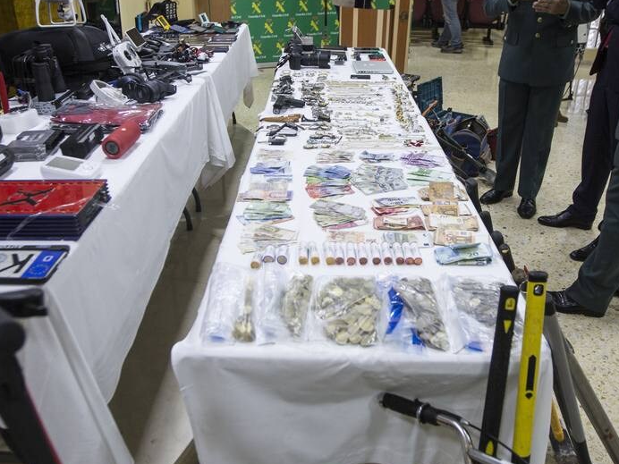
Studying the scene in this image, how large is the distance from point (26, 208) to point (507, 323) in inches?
44.5

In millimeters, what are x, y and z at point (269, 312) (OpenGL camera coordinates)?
(-94, -183, -1260)

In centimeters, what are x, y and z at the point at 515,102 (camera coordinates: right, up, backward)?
(112, 71, -315)

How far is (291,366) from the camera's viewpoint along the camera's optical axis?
115 centimetres

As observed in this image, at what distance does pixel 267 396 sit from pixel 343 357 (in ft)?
0.64

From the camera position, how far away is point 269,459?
1.26 meters

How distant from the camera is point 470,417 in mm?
1241

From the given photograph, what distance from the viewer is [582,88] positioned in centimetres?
607

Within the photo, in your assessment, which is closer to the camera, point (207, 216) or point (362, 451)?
point (362, 451)

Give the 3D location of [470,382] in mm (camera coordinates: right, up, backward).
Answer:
(329, -312, -1181)

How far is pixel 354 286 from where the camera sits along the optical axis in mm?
1347

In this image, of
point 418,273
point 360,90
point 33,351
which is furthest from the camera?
point 360,90

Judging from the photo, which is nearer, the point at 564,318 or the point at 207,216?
the point at 564,318

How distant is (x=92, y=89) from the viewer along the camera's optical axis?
2.37m

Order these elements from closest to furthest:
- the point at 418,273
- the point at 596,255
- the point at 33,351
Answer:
the point at 33,351
the point at 418,273
the point at 596,255

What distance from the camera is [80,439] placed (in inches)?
47.4

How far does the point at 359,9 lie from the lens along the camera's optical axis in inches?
211

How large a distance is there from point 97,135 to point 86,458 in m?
1.09

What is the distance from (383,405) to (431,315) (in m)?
0.23

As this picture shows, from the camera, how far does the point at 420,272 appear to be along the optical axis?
143 centimetres

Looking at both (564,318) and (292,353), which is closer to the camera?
(292,353)

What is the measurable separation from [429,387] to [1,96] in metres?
1.95

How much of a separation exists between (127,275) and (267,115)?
4.17ft
